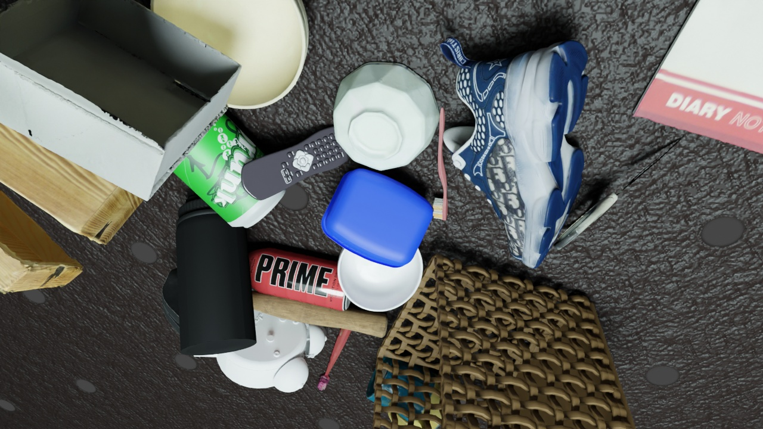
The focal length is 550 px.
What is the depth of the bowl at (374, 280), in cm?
68.3
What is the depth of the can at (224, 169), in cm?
63.2
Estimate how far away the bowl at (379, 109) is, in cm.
57.5
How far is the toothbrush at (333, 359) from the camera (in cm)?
85.1
